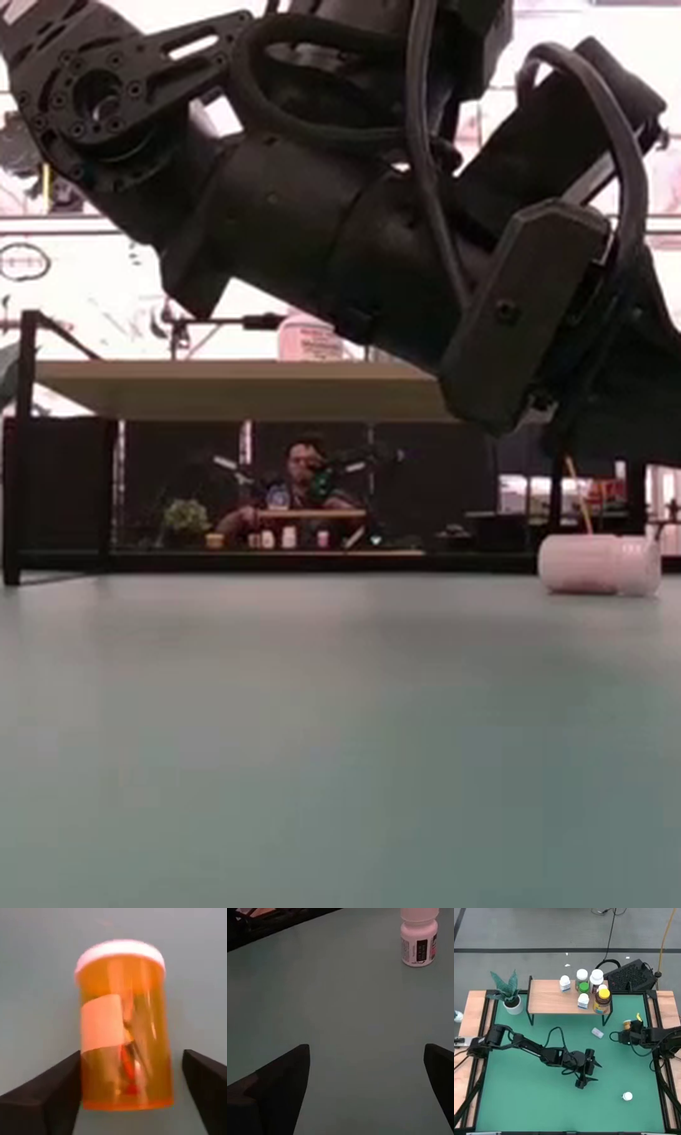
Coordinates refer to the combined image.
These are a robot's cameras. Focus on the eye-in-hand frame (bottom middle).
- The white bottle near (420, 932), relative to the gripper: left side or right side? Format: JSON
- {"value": "right"}
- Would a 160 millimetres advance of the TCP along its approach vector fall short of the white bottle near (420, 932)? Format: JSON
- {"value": false}
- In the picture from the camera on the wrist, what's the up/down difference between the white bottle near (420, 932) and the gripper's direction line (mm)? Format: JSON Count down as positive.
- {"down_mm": -61}
